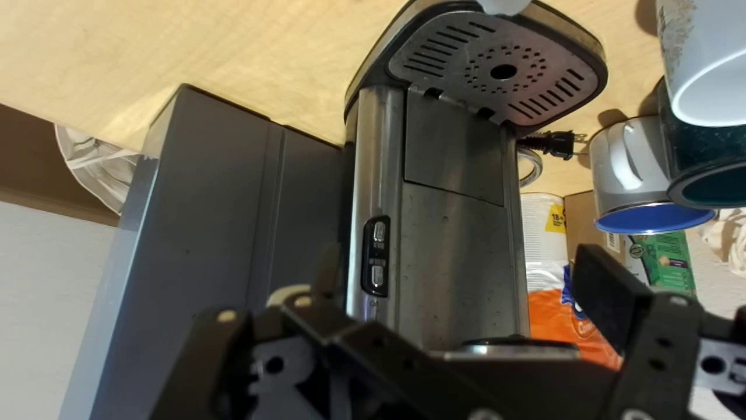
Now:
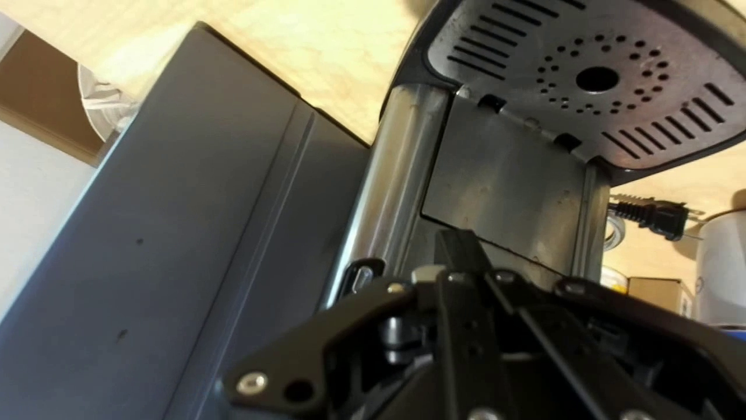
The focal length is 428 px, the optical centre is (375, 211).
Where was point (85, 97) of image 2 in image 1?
[68, 159]
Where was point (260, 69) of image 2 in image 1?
[235, 107]
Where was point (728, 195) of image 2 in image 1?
[595, 119]
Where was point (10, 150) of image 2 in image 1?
[7, 224]
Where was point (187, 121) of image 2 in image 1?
[195, 160]
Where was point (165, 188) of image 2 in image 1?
[193, 212]
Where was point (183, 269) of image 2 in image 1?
[221, 265]
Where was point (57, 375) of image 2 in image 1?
[160, 352]
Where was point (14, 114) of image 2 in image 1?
[4, 190]
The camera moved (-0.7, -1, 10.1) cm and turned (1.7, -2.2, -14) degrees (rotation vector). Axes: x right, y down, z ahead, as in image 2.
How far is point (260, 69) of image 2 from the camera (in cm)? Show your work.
In image 1: (235, 107)
Lens distortion: small
With the camera's turn undone = (235, 107) rotated by (-1.7, 2.2, 14) degrees = (281, 93)
Parallax in y = 93 − 69 = 24 px
Pixels from centre = 93 − 211 = -118 px
Depth = (focal length × move down − pixels from centre × move ahead) ÷ parallax = (428 × (-1) − (-118) × 10.1) ÷ 24 = (-428 − (-1191.8)) ÷ 24 = 763.8 ÷ 24 = 31.8 cm
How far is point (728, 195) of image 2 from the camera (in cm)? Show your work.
In image 1: (595, 119)
Lens distortion: small
With the camera's turn undone = (595, 119) rotated by (-1.7, 2.2, 14) degrees = (630, 189)
Parallax in x = 630 − 728 = -98 px
Pixels from centre = 630 − 375 = 255 px
Depth = (focal length × move right − pixels from centre × move ahead) ÷ parallax = (428 × (-0.7) − 255 × 10.1) ÷ (-98) = (-299.6 − 2575.5) ÷ (-98) = -2875.1 ÷ (-98) = 29.3 cm
